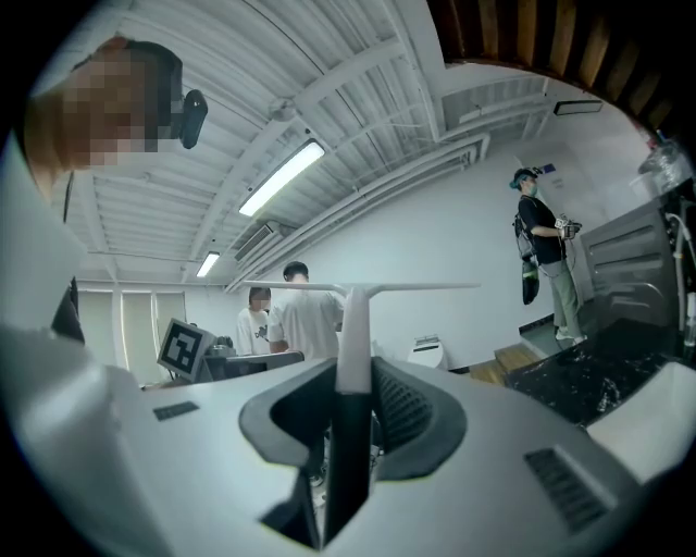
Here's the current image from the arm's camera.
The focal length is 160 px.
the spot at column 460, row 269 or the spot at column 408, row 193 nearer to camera The spot at column 460, row 269
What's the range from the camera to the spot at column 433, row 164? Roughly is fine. Approx. 1.6 m
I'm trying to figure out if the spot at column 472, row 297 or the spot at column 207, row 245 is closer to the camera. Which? The spot at column 472, row 297
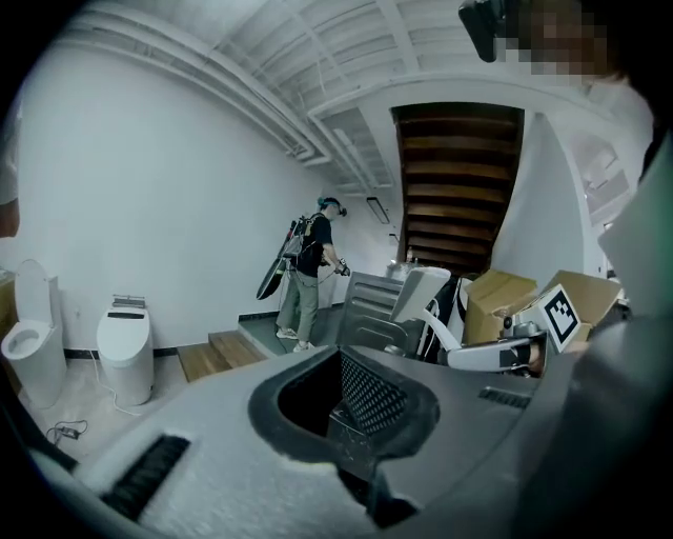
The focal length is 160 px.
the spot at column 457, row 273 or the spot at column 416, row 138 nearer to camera The spot at column 416, row 138
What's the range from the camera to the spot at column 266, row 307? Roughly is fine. Approx. 2.0 m
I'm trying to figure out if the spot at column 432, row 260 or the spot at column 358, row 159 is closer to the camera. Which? The spot at column 358, row 159
